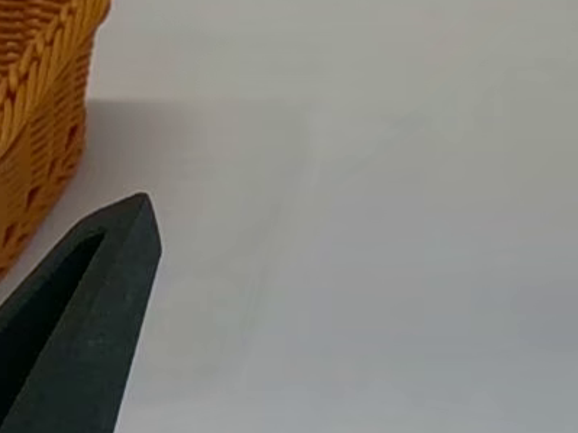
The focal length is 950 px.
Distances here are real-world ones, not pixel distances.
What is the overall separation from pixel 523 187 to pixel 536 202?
0.41 inches

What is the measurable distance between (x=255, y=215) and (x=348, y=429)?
111 millimetres

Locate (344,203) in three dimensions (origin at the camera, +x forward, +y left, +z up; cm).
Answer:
(37.8, -2.3, 0.5)

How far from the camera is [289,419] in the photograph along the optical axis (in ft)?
0.972

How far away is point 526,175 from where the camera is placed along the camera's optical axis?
0.386 meters

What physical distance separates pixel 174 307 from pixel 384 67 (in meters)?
0.181

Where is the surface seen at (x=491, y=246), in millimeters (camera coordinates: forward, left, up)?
(355, -78, -12)

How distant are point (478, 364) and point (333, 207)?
96 millimetres

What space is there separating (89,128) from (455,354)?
203 mm

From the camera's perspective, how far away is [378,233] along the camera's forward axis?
363 mm

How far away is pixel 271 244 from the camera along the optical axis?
360 mm

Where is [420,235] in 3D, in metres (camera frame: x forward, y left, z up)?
(0.362, -0.052, -0.008)

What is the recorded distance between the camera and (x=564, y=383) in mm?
301

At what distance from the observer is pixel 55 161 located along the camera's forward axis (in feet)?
1.228

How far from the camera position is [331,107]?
0.431 m

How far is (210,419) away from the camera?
0.298 metres

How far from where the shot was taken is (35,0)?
417 millimetres
